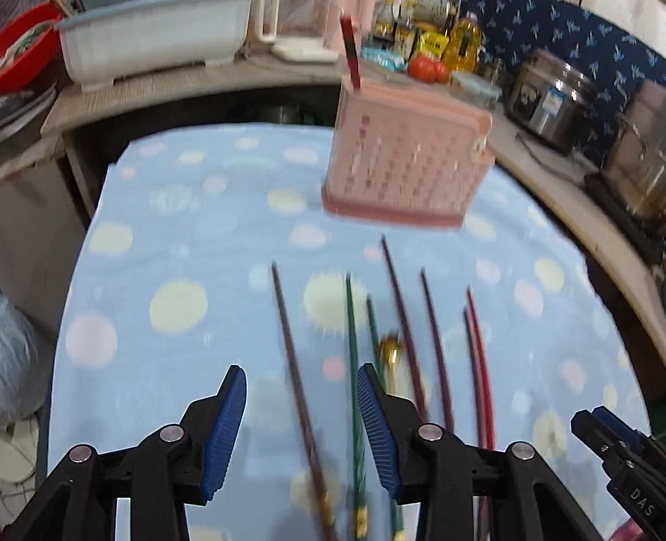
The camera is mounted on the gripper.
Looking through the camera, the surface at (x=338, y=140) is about 30.7 cm away.
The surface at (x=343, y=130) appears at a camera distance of 29.4 cm.
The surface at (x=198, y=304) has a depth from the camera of 25.2 cm.
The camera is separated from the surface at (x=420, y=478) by 6.3 cm.
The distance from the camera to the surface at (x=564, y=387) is 26.3 cm.
